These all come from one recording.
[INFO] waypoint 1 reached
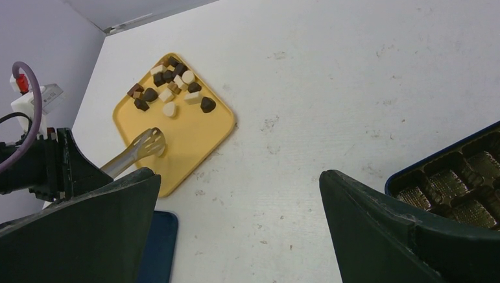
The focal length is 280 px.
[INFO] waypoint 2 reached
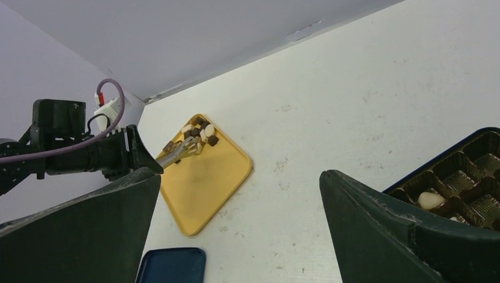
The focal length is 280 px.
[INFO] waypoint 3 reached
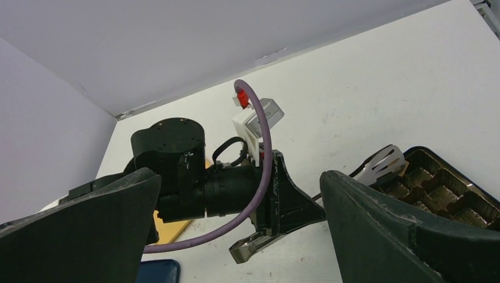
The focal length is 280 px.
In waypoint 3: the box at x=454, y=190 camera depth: 42 cm
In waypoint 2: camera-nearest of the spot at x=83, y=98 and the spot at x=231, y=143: the spot at x=231, y=143
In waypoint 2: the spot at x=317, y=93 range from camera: 62 cm
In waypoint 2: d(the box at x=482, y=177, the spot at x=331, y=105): 29 cm
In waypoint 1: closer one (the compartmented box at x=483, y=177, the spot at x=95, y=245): the spot at x=95, y=245
